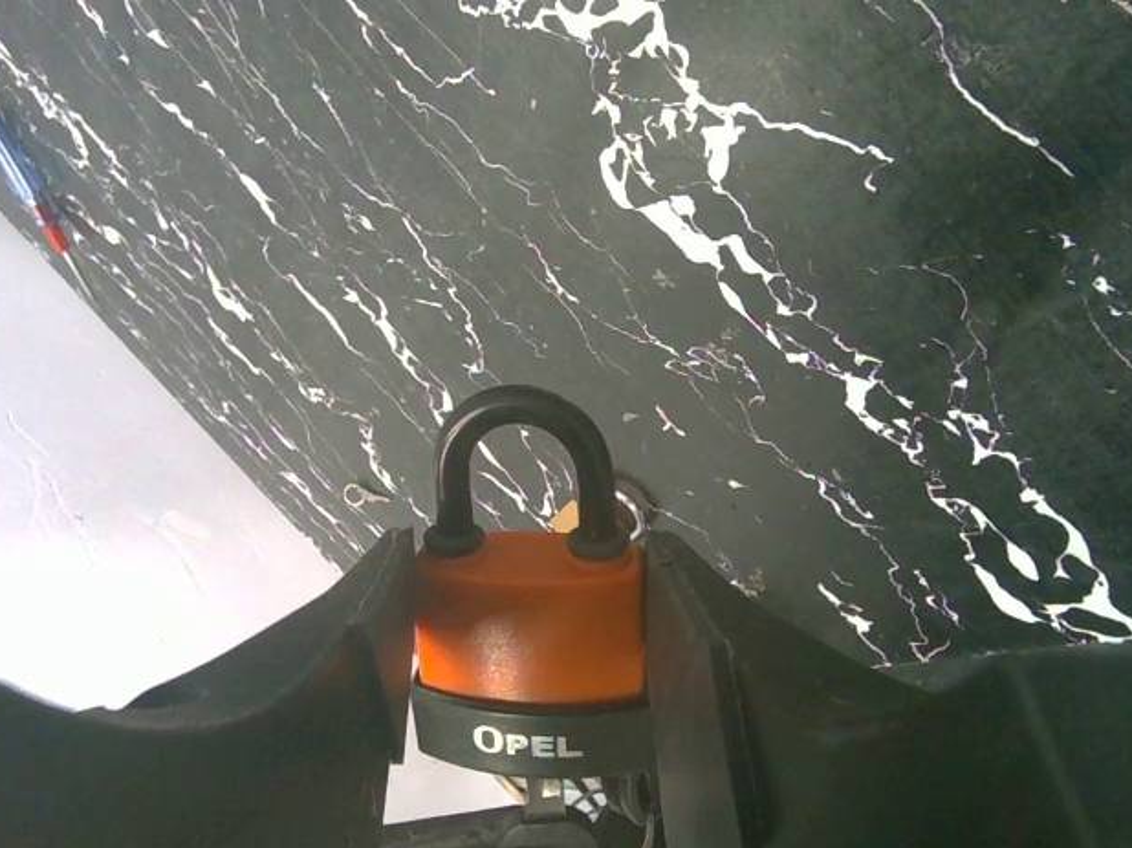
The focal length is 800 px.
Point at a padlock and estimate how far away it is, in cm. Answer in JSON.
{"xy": [528, 687], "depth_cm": 14.2}
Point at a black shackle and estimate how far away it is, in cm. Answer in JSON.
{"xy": [511, 403], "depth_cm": 14.2}
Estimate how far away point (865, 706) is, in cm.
6.7
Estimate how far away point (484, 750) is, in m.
0.146
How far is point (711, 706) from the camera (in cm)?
8.7
